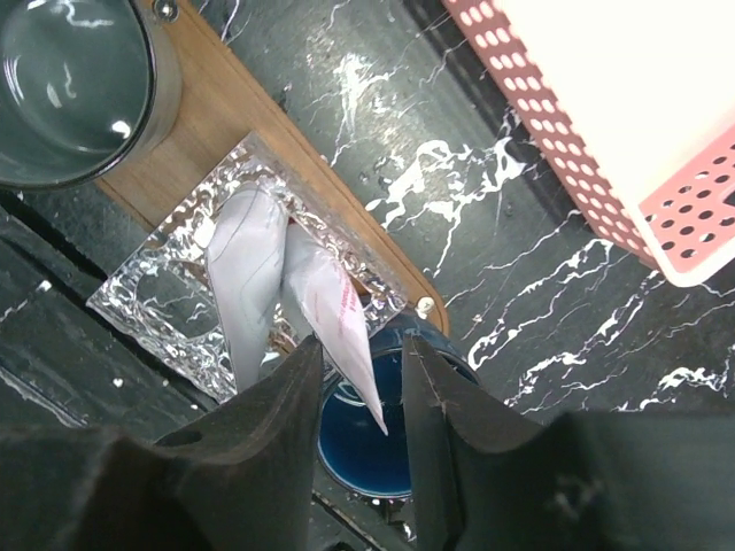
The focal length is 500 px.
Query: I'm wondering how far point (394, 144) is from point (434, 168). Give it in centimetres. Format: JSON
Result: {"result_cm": 3.1}
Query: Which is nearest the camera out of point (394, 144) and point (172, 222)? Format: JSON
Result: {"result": "point (172, 222)"}
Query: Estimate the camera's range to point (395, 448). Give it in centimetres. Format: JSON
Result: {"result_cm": 28.8}
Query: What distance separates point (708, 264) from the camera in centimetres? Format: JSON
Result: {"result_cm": 28.2}
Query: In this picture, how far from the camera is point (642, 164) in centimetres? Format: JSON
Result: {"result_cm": 34.3}
